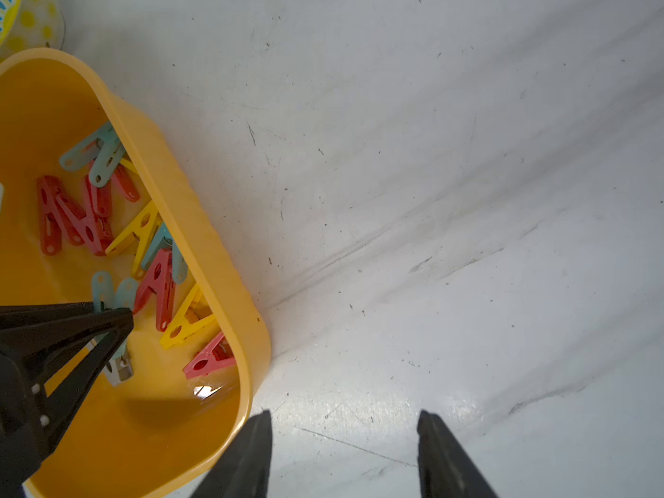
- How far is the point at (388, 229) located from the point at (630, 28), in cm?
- 18.5 centimetres.
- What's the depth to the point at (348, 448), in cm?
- 22.6 centimetres.
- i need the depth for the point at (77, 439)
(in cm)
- 22.7 centimetres.
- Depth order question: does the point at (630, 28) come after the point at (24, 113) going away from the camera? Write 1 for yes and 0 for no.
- 0
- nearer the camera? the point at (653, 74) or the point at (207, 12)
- The point at (653, 74).
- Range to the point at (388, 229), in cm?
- 21.6 centimetres.
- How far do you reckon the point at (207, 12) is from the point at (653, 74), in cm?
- 29.7 centimetres.
